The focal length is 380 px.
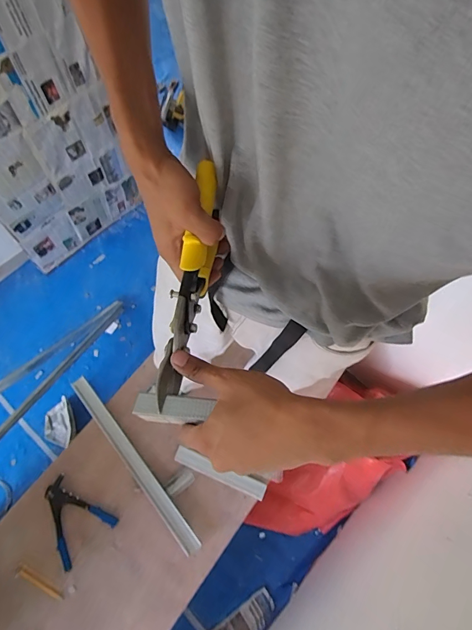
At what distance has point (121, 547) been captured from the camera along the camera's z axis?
115.2cm

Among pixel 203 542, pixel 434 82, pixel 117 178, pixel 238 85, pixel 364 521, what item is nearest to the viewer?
pixel 434 82

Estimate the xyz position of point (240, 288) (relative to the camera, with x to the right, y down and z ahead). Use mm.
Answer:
(5, -32, 455)

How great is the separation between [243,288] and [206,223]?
12.7 centimetres

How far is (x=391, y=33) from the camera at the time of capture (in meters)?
0.183

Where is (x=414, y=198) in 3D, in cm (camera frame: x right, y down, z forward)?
(11.7, -7.6, 24.9)

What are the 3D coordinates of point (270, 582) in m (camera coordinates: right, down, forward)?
(0.152, 1.192, 1.692)

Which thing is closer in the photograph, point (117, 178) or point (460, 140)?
point (460, 140)

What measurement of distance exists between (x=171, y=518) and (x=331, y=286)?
1074 mm

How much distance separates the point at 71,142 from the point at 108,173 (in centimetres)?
32.9

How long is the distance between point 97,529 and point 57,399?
0.993 meters

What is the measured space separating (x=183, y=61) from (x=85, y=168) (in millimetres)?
1945

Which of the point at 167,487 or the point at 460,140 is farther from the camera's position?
the point at 167,487

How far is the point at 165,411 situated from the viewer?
0.333 meters

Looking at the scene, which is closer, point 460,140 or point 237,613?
point 460,140

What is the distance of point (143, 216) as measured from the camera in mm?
2607

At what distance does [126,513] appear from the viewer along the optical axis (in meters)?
1.202

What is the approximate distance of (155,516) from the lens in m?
1.206

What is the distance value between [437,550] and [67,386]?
1779 mm

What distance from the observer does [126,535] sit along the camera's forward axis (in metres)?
1.170

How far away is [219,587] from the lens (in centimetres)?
173.3

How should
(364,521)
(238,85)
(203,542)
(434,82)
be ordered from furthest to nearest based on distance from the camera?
(364,521) > (203,542) > (238,85) > (434,82)

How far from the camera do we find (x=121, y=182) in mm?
2340
